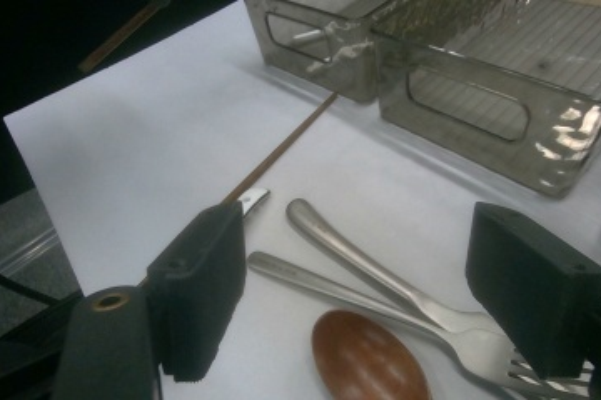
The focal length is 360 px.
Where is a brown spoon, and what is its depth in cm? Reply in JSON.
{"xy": [369, 369], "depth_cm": 16.5}
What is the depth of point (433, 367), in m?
0.18
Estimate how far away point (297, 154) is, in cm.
29.4
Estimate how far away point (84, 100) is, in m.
0.40
